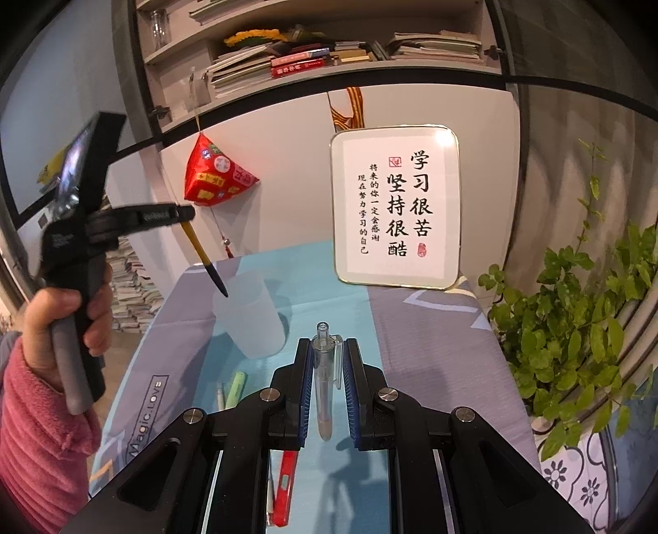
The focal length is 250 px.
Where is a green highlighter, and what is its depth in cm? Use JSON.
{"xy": [235, 384], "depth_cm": 28.2}
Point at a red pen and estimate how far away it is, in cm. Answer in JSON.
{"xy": [287, 485], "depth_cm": 18.3}
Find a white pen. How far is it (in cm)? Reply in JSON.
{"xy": [221, 399], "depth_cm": 27.6}
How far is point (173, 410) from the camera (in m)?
0.27
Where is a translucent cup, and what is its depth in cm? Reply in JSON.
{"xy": [253, 318], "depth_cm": 28.0}
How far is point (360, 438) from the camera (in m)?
0.07
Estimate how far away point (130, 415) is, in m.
0.26
